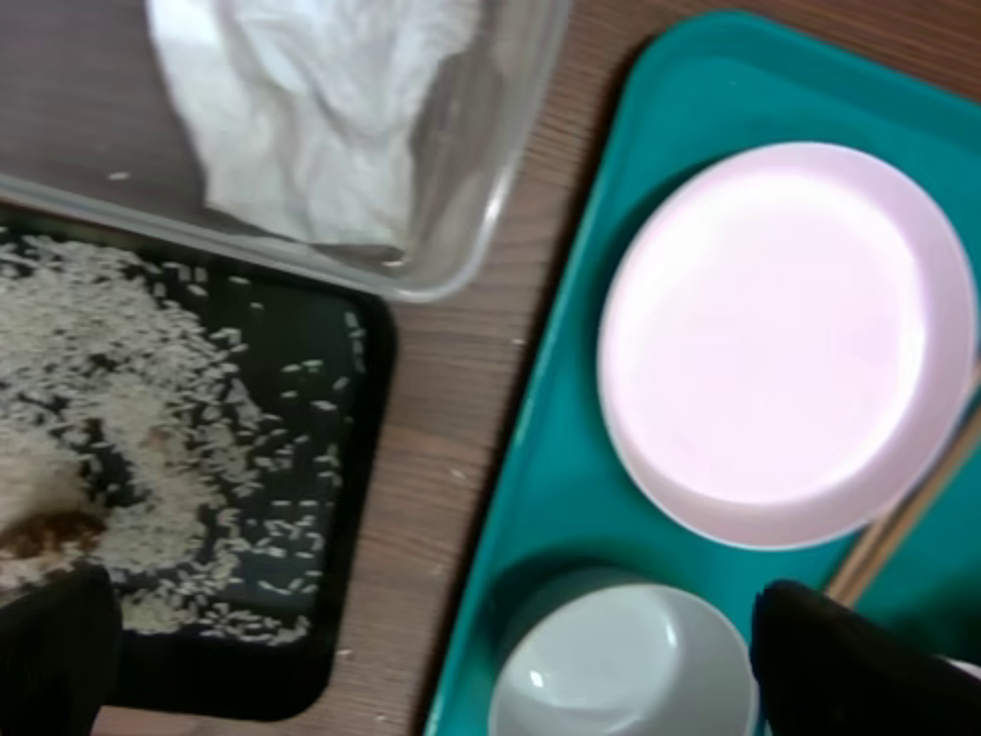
* **the teal tray at (738,84) left-right offset:** Right 138mm
* **range to the teal tray at (738,84):** 305mm
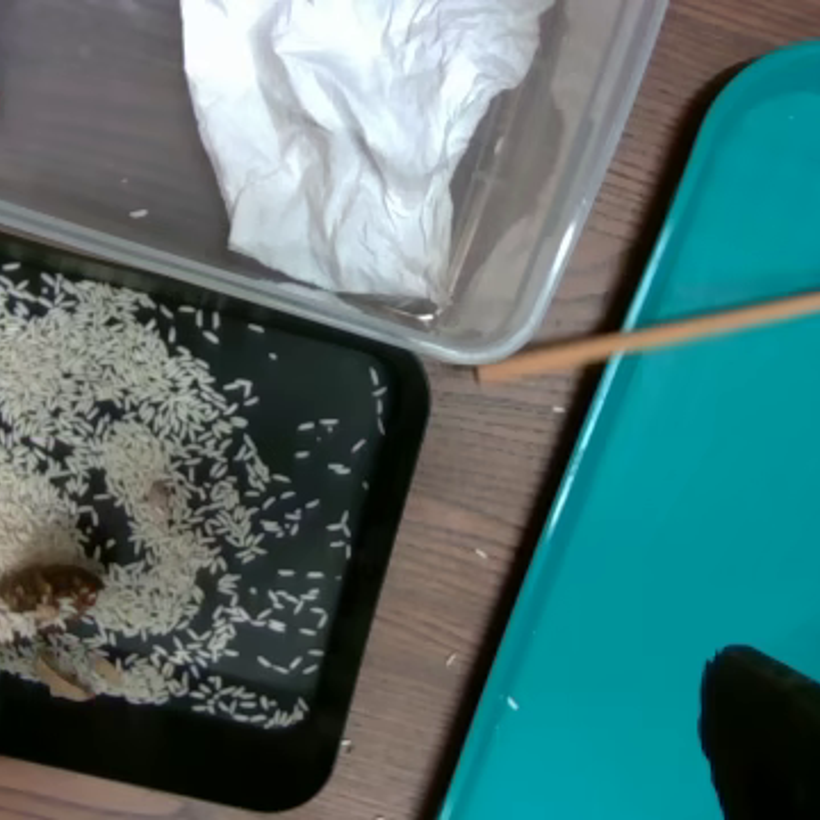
* **the black tray at (160,748) left-right offset:** Left 82mm
* **range to the black tray at (160,748):** 315mm
